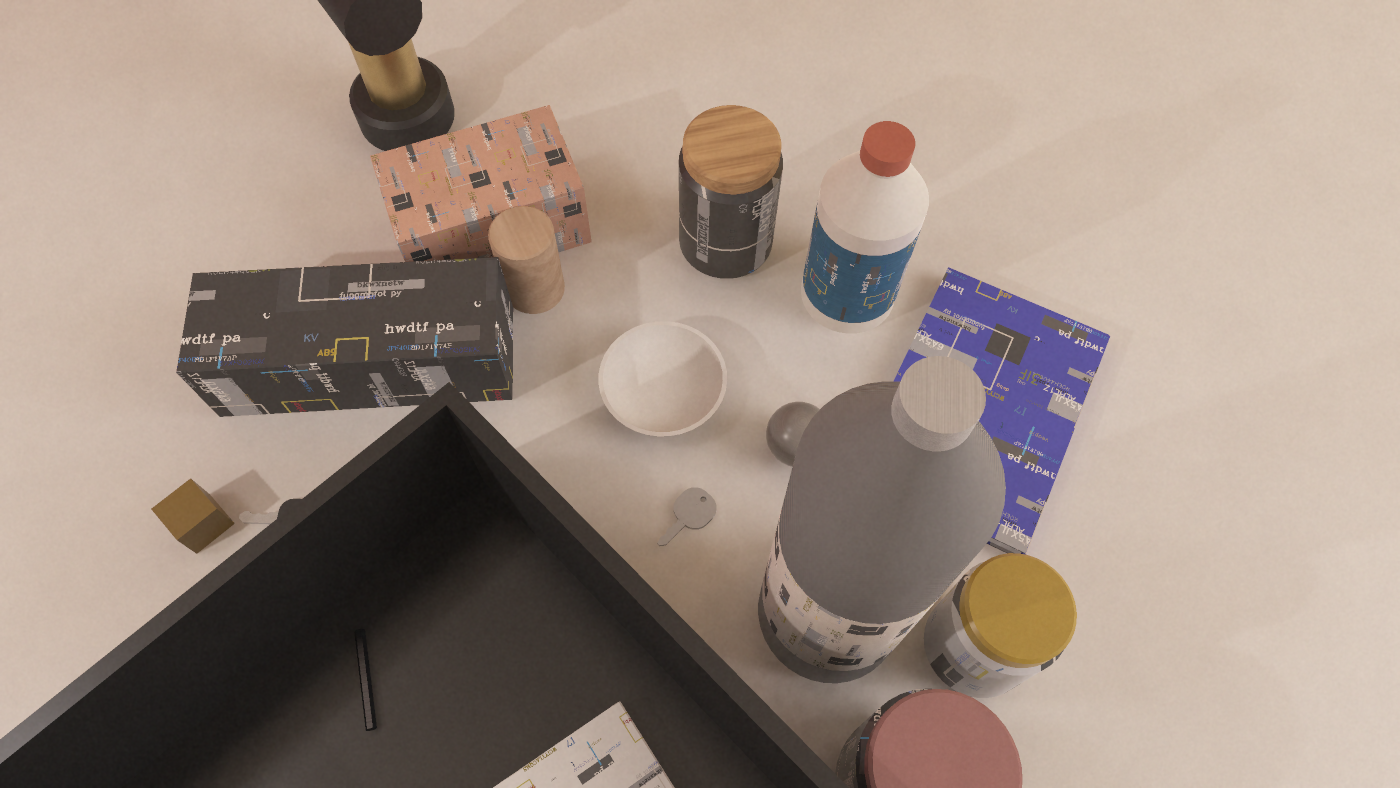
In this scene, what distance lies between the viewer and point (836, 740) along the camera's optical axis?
1.982 ft

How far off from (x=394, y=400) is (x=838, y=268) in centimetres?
30.6

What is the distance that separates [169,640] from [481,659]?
0.569 feet

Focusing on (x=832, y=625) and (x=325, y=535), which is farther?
(x=325, y=535)

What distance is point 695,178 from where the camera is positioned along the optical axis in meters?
0.651

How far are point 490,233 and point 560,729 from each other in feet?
1.029

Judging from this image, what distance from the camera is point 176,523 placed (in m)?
0.626

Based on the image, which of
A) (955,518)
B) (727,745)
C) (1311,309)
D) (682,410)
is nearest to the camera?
(955,518)

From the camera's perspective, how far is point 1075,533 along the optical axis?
2.170 ft

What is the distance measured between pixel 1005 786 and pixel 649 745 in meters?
0.205

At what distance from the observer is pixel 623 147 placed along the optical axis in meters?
0.791

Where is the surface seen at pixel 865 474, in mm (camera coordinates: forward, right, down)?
(389, 63, 31)

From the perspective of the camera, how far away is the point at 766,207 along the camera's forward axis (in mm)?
673

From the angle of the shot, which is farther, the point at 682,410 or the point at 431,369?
the point at 682,410

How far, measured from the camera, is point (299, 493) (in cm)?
66.6

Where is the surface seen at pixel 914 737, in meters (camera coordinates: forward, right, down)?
(0.504, 0.105, 0.169)

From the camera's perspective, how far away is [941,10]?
858mm

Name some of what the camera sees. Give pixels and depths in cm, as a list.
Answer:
- box (347, 336): 64.0 cm
- bowl (662, 378): 70.1 cm
